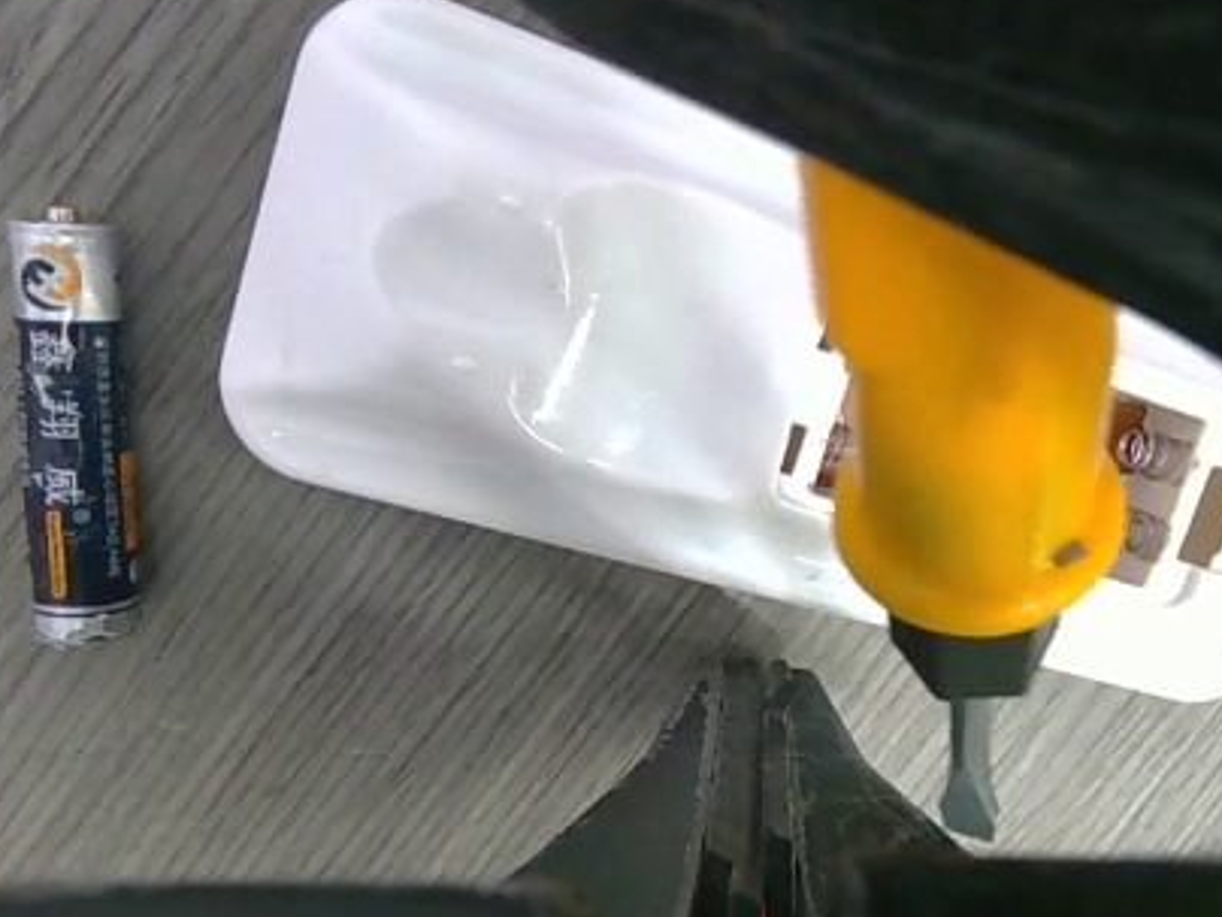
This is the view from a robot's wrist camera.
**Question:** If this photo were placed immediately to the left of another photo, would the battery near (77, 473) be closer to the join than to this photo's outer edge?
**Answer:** No

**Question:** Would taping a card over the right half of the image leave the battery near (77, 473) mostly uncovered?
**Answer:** Yes

